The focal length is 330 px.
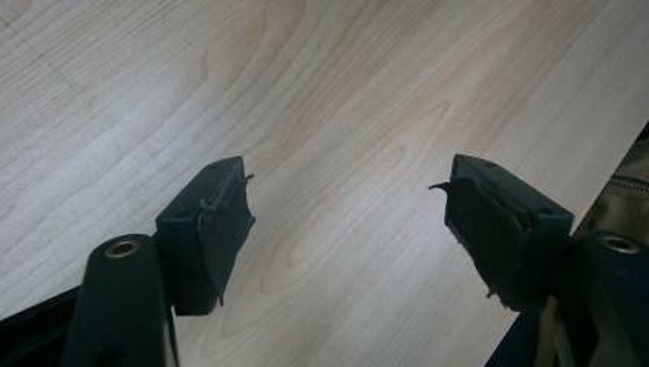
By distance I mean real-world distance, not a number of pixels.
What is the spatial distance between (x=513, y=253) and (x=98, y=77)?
22.9 cm

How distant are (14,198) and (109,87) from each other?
0.256 feet

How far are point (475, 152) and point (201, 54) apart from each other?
0.630 feet

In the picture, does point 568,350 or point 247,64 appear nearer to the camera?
point 568,350

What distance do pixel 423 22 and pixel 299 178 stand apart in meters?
0.148

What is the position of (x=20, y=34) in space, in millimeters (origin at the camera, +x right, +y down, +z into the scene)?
(-178, -88, 194)

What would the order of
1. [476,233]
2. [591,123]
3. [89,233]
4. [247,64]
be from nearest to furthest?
1. [476,233]
2. [89,233]
3. [247,64]
4. [591,123]

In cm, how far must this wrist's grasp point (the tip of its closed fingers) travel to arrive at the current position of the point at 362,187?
10.4

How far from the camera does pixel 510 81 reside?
24.3 cm

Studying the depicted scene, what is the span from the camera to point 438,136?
225 mm

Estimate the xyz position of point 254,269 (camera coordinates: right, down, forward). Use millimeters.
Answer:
(-40, 49, 190)

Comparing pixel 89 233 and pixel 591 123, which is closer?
pixel 89 233

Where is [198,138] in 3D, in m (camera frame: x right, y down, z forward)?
(-0.076, -0.027, 0.199)

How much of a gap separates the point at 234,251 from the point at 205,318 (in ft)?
0.370

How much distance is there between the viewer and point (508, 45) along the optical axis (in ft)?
0.815

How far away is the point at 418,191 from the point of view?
0.216 metres

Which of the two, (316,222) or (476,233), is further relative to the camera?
(316,222)

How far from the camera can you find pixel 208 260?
0.076m

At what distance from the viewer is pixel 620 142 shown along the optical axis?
0.815ft

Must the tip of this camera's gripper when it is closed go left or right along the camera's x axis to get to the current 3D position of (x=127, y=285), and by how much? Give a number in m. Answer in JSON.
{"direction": "left", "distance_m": 0.041}

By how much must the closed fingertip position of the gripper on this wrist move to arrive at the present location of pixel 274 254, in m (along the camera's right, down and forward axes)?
(-0.034, 0.046, 0.086)

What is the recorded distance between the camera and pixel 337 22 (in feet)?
0.750

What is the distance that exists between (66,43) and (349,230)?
0.203 m

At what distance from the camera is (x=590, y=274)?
62mm

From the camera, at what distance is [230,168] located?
3.77 inches

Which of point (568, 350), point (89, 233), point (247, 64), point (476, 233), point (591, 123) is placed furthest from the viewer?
point (591, 123)

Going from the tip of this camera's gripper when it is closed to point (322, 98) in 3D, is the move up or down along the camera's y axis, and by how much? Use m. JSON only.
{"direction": "up", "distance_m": 0.051}
